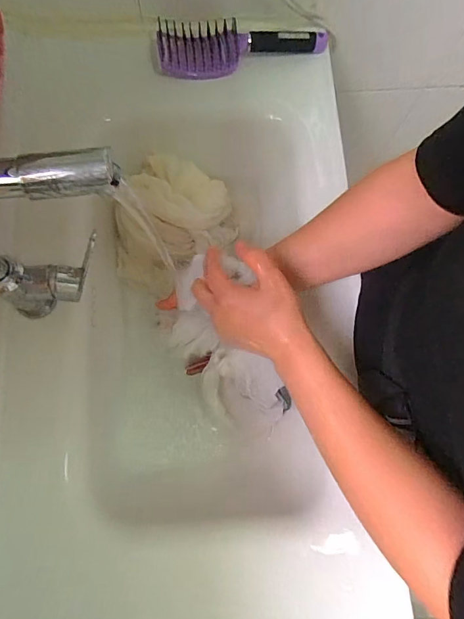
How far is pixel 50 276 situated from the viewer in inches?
15.70

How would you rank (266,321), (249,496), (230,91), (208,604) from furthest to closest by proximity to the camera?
(230,91) > (249,496) > (208,604) > (266,321)

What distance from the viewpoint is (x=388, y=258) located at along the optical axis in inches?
15.91

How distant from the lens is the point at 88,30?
1.823 feet

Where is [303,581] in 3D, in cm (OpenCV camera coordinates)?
(7.9, 30.6, 42.7)

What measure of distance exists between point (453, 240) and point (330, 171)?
0.282m

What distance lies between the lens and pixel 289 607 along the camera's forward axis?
414 millimetres

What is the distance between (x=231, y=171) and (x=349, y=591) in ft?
1.880

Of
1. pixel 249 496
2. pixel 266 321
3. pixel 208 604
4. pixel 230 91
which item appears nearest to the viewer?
pixel 266 321

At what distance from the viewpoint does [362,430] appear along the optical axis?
0.327 meters

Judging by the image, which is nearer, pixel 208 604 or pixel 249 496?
pixel 208 604

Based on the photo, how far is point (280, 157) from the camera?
1.946 feet

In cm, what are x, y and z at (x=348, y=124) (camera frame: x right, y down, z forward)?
(23.2, -37.1, 79.9)

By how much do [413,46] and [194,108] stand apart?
0.407m

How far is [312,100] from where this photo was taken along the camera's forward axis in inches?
22.19

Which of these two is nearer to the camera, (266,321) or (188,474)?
(266,321)

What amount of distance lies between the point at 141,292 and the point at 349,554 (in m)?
0.433

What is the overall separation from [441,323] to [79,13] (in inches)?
24.28

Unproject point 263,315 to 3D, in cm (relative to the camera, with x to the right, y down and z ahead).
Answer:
(2.9, 0.6, 36.5)

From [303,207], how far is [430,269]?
0.292 m

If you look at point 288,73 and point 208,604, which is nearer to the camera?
point 208,604

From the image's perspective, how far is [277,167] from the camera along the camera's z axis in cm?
60.2

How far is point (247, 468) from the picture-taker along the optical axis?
0.510 meters
